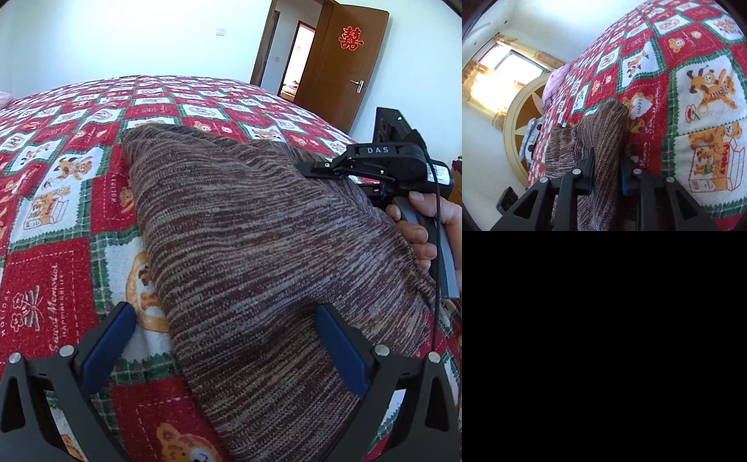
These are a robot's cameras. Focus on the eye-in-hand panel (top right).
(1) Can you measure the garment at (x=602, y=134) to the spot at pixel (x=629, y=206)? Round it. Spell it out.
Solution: three inches
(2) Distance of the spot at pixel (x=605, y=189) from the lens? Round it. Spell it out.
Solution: three inches
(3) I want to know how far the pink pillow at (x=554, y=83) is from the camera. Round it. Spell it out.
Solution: forty-four inches
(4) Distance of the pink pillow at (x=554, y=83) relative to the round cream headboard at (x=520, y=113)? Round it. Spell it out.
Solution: twenty-five inches
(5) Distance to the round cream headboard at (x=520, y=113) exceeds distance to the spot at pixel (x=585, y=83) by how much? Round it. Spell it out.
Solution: thirty-three inches
